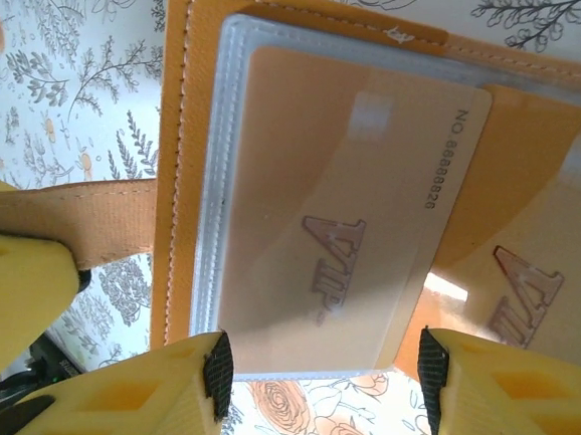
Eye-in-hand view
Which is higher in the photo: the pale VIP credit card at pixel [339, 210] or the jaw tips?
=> In the photo, the pale VIP credit card at pixel [339, 210] appears higher than the jaw tips.
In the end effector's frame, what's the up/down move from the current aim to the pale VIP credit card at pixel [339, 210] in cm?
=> Offset is 3.1 centimetres up.
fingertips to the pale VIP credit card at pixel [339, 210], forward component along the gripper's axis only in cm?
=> About 1.1 centimetres, forward only.
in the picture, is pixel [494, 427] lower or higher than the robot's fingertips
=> In the picture, pixel [494, 427] appears lower than the robot's fingertips.
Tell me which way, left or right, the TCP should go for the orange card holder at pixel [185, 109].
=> It's left for the orange card holder at pixel [185, 109].
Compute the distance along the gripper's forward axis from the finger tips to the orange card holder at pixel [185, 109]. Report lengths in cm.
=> 0.7 centimetres from the fingertips.
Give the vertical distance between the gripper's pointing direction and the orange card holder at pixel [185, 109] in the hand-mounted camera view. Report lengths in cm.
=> Nudge it 5.5 centimetres up.
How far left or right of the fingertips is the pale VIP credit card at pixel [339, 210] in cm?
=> Looks like 0.3 centimetres to the right.
